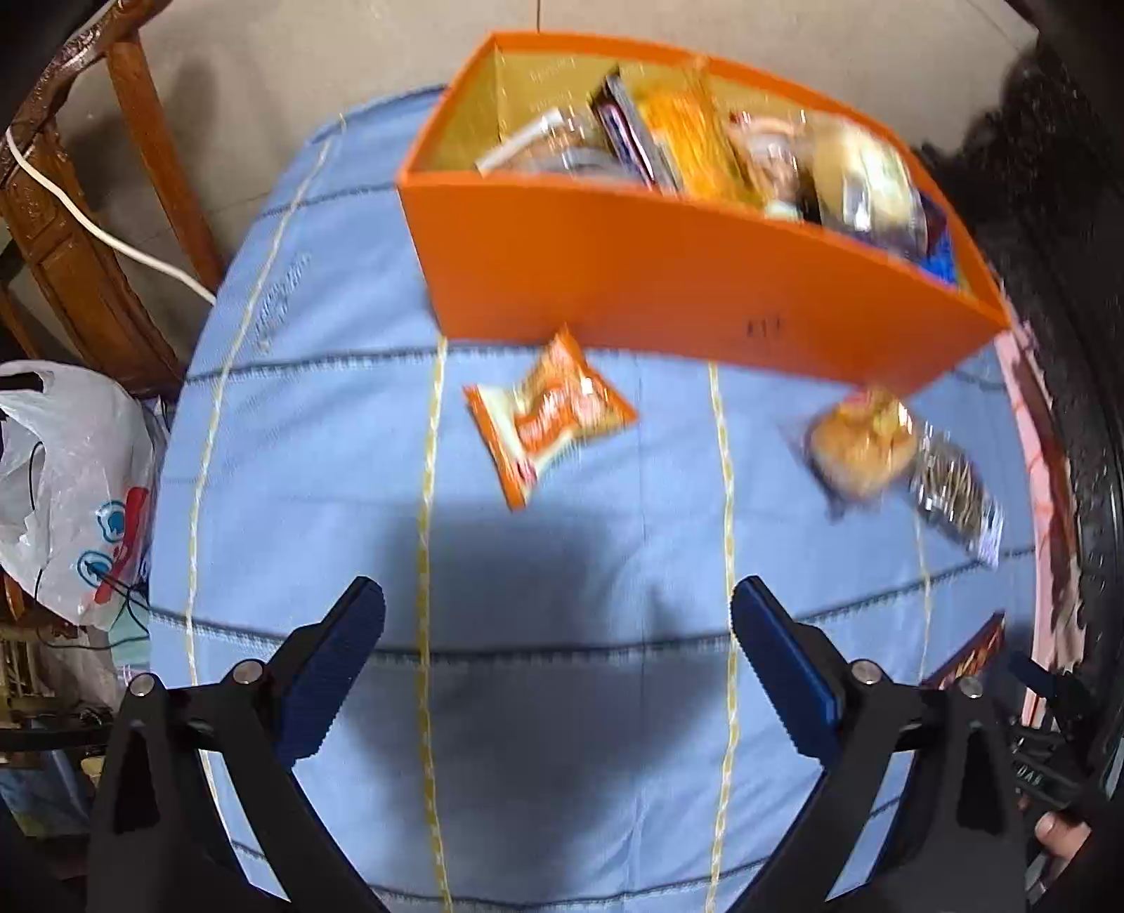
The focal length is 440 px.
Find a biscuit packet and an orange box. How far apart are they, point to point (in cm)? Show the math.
Biscuit packet: pixel (563, 404), depth ≈ 21.9 cm
Orange box: pixel (520, 255), depth ≈ 17.0 cm
Difference across the image ≈ 6.2 cm
Depth difference = 21.9 - 17.0 = 4.9 cm
Total distance = √(difference across the image² + depth difference²) = √(6.2² + 4.9²) = 7.9 cm
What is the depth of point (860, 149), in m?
0.140
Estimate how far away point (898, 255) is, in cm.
16.8
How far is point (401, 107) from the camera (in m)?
0.307
